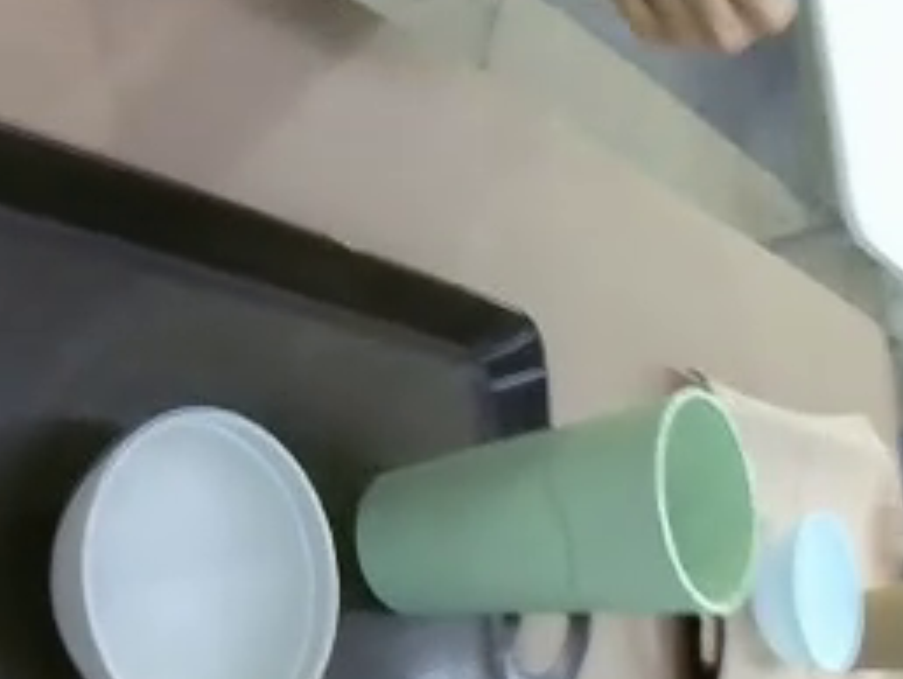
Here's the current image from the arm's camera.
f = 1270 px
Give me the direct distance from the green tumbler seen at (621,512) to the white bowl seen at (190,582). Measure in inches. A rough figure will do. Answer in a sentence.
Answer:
Between the green tumbler seen at (621,512) and the white bowl seen at (190,582), the distance is 7 inches.
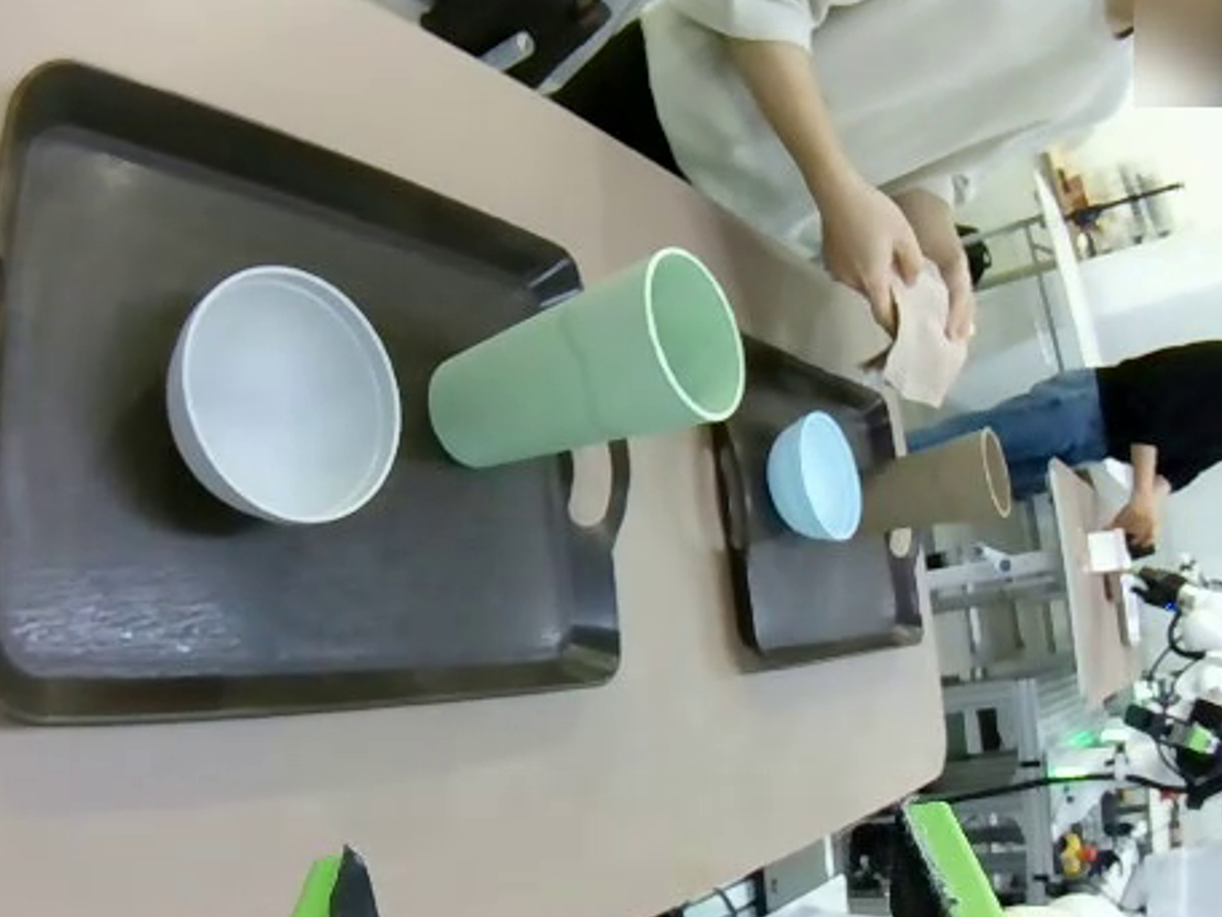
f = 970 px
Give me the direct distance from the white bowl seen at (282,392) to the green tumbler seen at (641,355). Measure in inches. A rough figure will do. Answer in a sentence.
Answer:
Between the white bowl seen at (282,392) and the green tumbler seen at (641,355), the distance is 7 inches.
